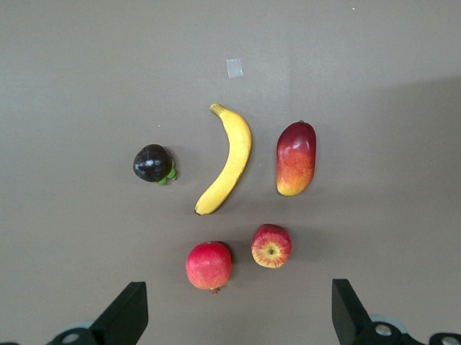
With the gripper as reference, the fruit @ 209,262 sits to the left.
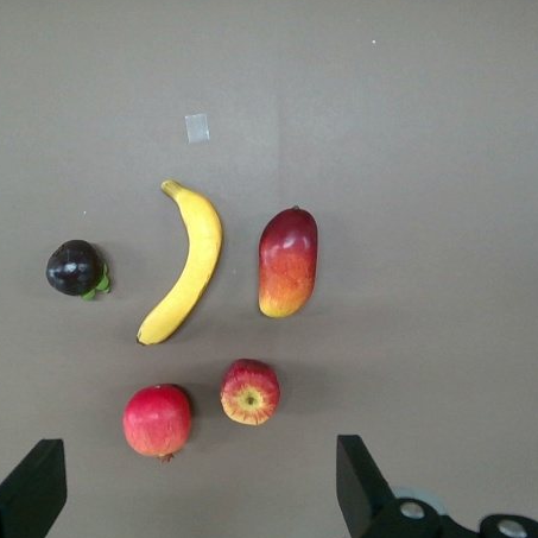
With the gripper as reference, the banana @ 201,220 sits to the left.
